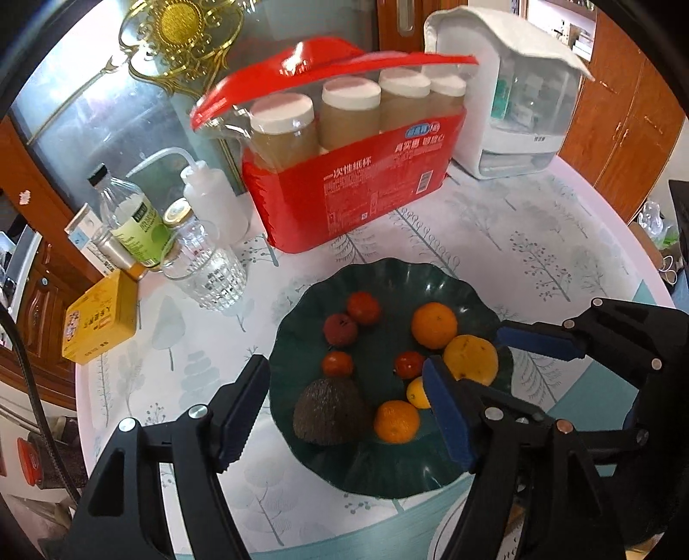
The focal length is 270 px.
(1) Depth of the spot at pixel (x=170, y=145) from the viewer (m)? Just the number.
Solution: 0.309
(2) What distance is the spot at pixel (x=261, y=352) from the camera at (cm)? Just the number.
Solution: 27.8
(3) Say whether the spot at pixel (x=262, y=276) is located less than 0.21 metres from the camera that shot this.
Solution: No.
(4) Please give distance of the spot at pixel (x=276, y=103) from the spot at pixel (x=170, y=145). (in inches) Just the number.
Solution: 10.8
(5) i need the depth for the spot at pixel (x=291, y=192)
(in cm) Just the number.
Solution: 23.2
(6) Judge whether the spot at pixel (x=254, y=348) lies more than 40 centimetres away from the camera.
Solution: No.
